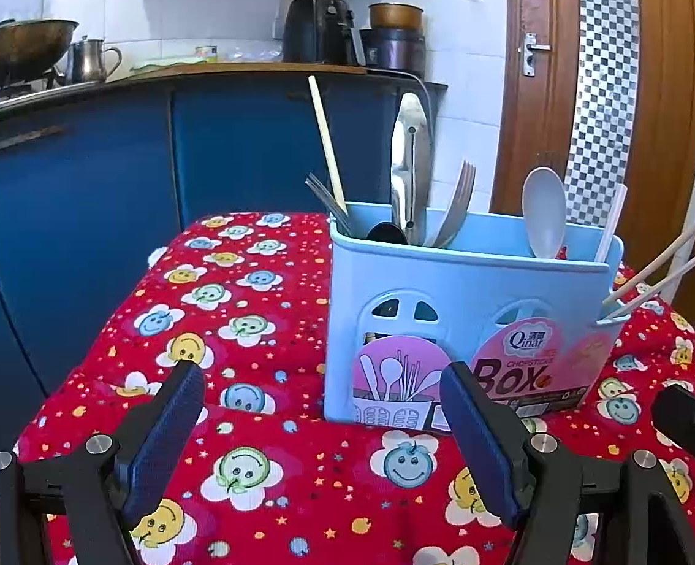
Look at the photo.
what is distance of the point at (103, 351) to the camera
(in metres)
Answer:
0.239
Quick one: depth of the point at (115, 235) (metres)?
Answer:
0.573
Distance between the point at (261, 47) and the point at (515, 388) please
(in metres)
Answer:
1.460
